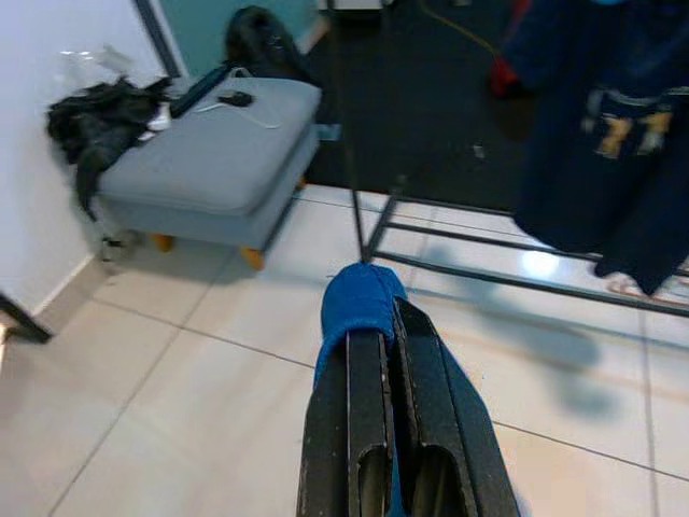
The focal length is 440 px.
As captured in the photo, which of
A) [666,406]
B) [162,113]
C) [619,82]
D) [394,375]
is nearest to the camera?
[394,375]

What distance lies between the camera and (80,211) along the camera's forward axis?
49.41 inches

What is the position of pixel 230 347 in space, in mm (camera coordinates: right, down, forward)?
(-298, 245, 1138)

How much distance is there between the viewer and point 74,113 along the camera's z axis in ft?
3.555

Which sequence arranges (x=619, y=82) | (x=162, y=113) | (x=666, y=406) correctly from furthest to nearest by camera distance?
1. (x=162, y=113)
2. (x=666, y=406)
3. (x=619, y=82)

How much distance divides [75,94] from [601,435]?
1455mm

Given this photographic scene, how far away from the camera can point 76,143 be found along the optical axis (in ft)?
3.643

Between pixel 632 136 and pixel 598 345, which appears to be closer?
pixel 632 136

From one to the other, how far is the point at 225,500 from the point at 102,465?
31.3 centimetres

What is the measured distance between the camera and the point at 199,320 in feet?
3.980

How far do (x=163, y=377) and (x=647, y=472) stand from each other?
1089mm

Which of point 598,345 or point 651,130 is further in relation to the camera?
point 598,345

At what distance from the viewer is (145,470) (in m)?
0.963

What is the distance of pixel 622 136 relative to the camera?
0.647m

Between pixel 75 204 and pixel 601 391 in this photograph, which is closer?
pixel 601 391

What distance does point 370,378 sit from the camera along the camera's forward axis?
2.91 inches

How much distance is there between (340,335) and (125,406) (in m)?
1.182

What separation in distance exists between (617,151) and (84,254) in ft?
4.456

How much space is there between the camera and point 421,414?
0.229ft

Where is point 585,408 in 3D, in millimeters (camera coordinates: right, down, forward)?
(512, 331, 927)

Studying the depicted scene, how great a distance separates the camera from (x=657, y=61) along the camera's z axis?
56.9cm

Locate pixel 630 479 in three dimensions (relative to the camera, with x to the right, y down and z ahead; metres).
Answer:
(0.551, 0.437, 0.843)
